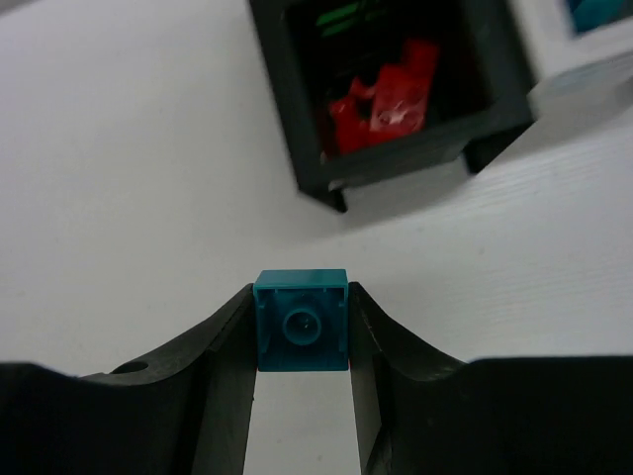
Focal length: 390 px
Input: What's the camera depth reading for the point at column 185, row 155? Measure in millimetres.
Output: Approximately 335 mm.
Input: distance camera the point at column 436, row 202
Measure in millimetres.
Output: Approximately 291 mm.
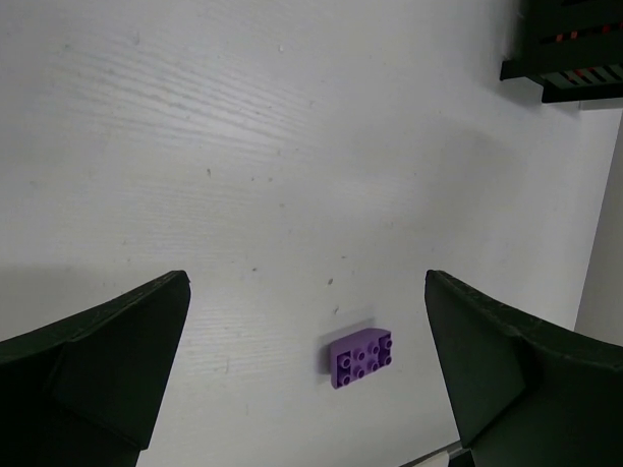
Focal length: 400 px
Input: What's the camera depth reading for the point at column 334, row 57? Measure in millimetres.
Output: Approximately 286 mm.
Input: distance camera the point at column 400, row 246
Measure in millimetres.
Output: Approximately 363 mm.
